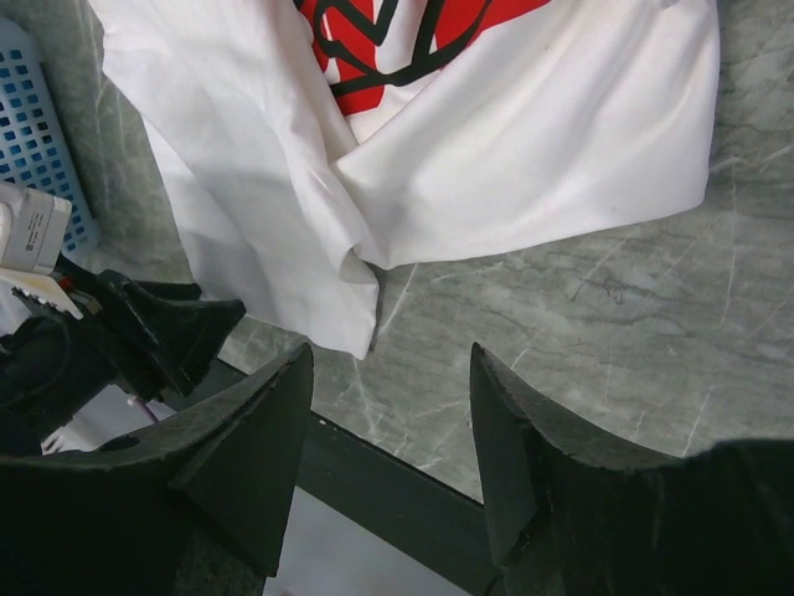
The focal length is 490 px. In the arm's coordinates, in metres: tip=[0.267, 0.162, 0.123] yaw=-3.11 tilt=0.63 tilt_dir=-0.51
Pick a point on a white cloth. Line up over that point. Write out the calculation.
White cloth: pixel (566, 124)
Where the gripper would land: (521, 230)
Error right in the image ~ 0.015 m
Error up in the image ~ 0.051 m
Image right, in the arm's axes = (cos(yaw), sin(yaw)) = (cos(-3.11), sin(-3.11)) = (-1.000, -0.032)
Image up, in the arm's axes = (-sin(yaw), cos(yaw)) = (0.032, -1.000)
Move = error right * image right + error up * image up = 0.015 * (-1.000, -0.032) + 0.051 * (0.032, -1.000) = (-0.013, -0.051) m
Goal = tip + move = (0.267, 0.162) + (-0.013, -0.051) = (0.254, 0.111) m
Distance to move = sqrt((-0.013)**2 + (-0.051)**2) = 0.053 m
Lined up before moving (within 0.02 m)? 0.053 >= 0.02, so no
